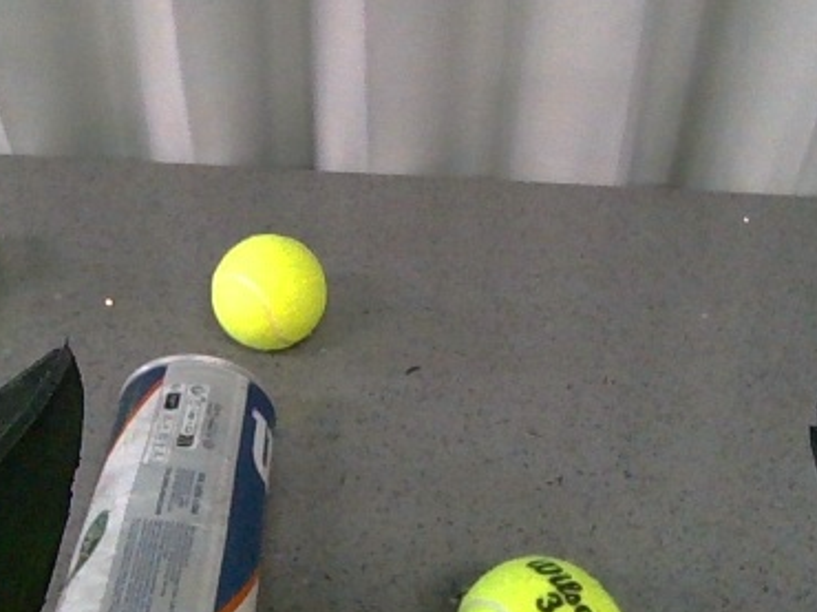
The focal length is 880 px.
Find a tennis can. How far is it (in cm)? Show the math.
Pixel: (171, 549)
Edge pixels: (83, 524), (262, 546)
Apparent size = sqrt((262 - 83)^2 + (546 - 524)^2) = 180 px
Real size ≈ 7.3 cm
Distance = focal length * real size / apparent size = 880 * 7.3 / 180 = 35.7 cm
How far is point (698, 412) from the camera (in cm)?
49.2
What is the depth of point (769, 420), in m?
0.49
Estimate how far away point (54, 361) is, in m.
0.10
